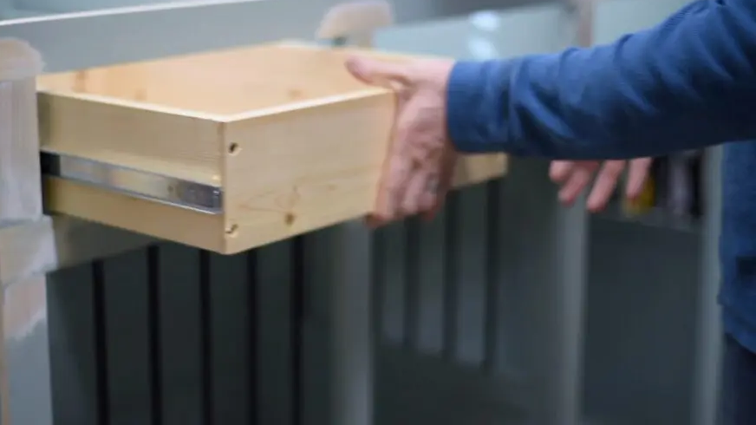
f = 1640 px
Report the depth value at the wooden drawer box.
(A) 0.9 meters
(B) 1.3 meters
(C) 0.6 meters
(D) 0.4 meters
=> B
The surface at (42,107) is how far from the camera?
(A) 0.6 meters
(B) 1.4 meters
(C) 0.9 meters
=> B
Of the surface at (65,160) and the surface at (48,0), which has the smaller depth?
(A) the surface at (65,160)
(B) the surface at (48,0)
=> A
What's the distance to the surface at (204,165) from the camera position?
(A) 0.3 meters
(B) 0.6 meters
(C) 1.4 meters
(D) 2.9 meters
=> C
